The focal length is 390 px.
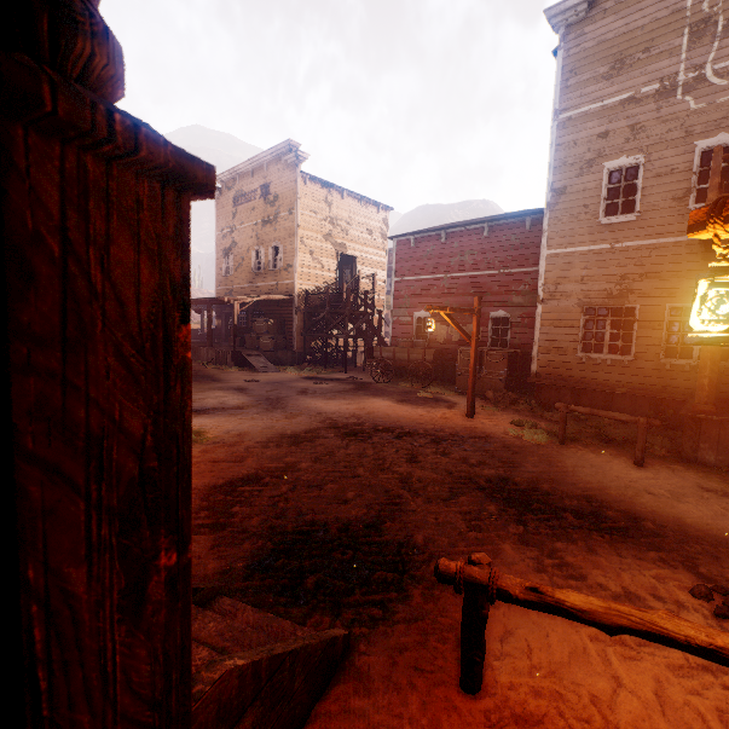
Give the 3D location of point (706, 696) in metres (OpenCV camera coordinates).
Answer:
(2.30, 2.24, 2.56)

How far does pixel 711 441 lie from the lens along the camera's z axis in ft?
24.4

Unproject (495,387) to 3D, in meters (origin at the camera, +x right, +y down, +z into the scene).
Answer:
(4.86, 0.85, 14.28)

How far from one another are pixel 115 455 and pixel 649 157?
13.7 m

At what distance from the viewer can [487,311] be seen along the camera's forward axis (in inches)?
652

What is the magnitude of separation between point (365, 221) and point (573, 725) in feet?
87.7

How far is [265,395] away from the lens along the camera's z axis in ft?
43.1

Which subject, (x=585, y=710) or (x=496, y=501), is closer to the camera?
(x=585, y=710)

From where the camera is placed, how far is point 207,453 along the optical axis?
710 cm

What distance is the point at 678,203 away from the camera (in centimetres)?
982

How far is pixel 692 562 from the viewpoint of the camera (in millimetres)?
4145

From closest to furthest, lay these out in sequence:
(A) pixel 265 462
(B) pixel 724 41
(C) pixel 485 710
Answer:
(C) pixel 485 710 → (A) pixel 265 462 → (B) pixel 724 41

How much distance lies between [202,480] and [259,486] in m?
0.92

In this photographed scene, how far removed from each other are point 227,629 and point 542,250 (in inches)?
502

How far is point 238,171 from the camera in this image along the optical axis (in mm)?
26140

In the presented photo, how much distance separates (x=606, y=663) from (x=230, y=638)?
8.90 feet

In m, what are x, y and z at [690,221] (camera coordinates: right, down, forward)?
(1.73, -0.76, 2.03)

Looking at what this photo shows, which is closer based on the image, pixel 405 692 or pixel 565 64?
pixel 405 692

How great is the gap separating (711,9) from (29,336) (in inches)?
596

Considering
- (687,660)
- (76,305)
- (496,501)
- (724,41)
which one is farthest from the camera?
(724,41)

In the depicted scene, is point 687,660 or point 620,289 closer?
point 687,660

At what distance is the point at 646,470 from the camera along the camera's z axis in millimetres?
7047

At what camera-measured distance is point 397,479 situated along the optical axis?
245 inches
